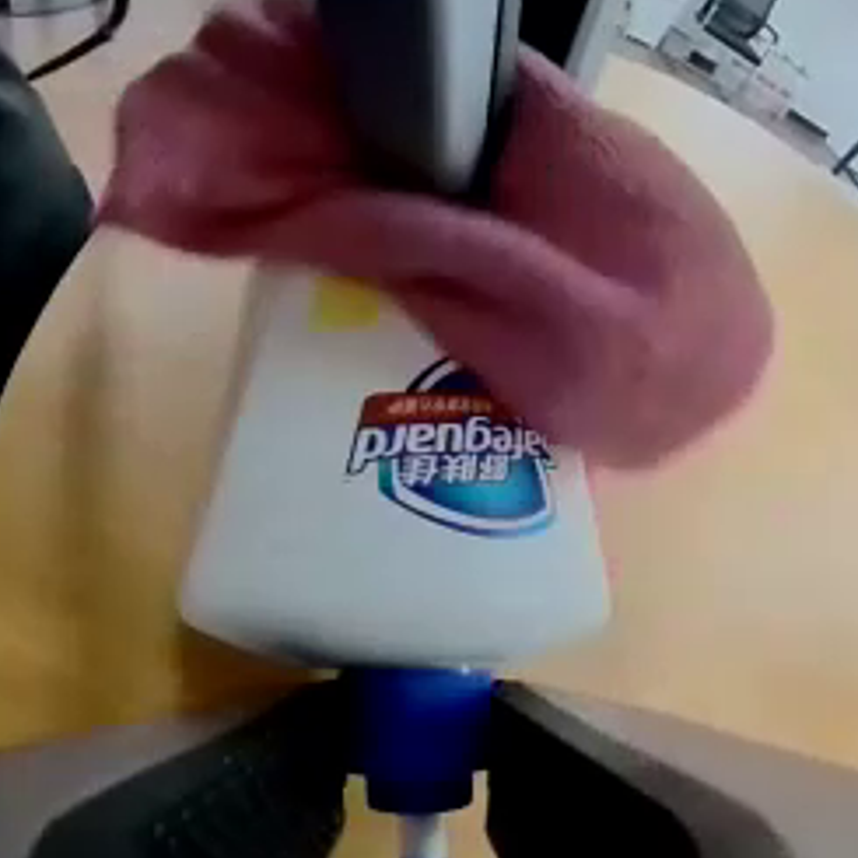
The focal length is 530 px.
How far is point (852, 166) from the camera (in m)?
3.263
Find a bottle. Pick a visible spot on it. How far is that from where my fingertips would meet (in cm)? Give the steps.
Where the fingertips would meet: pixel (391, 676), depth ≈ 10.7 cm
Bottle: pixel (383, 516), depth ≈ 9.5 cm
Ahead = object depth - fingertip depth = 9.5 - 10.7 = -1.2 cm
Right of the fingertips ≈ 0.0 cm
Down from the fingertips ≈ -3.7 cm
Distance = √(ahead² + right² + down²) = √((-1.2)² + 0.0² + (-3.7)²) = 3.9 cm
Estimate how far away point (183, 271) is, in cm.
17.1
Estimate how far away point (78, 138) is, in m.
1.265
